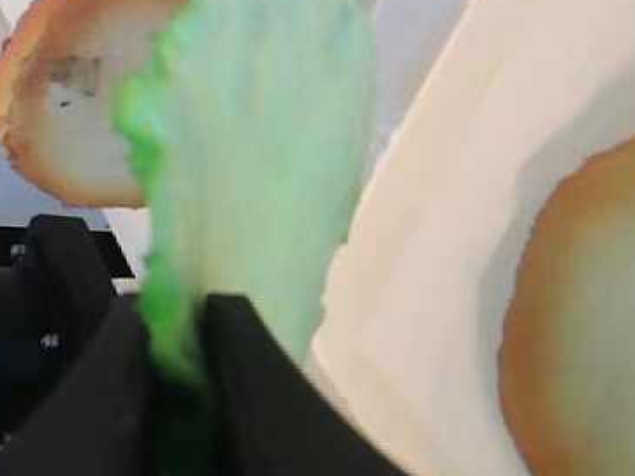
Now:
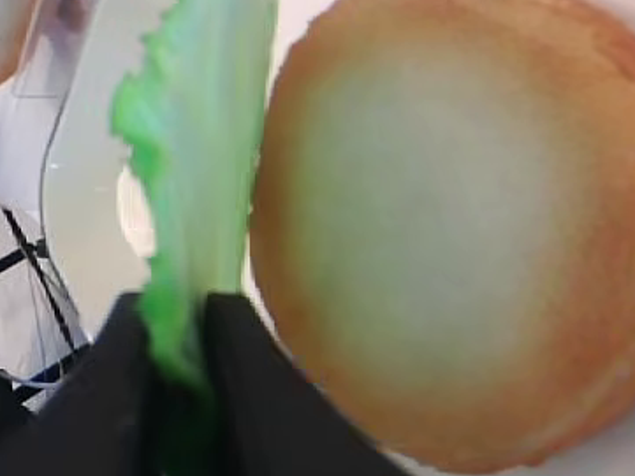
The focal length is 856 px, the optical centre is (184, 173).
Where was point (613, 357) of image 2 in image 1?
out of view
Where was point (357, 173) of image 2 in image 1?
out of view
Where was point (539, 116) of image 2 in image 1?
out of view
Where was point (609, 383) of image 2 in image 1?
out of view
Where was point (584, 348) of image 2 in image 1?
out of view
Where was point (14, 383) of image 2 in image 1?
out of view
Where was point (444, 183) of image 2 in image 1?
out of view
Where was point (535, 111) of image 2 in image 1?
out of view
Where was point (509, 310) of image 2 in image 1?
out of view
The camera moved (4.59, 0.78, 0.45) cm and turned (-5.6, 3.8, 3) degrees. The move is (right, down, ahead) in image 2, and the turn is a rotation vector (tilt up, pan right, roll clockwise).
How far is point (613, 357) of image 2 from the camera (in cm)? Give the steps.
Same point in image 1: out of view, so can't triangulate
Depth ≈ 13.9 cm
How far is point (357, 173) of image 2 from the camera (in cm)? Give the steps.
Same point in image 1: out of view, so can't triangulate
Depth ≈ 17.7 cm
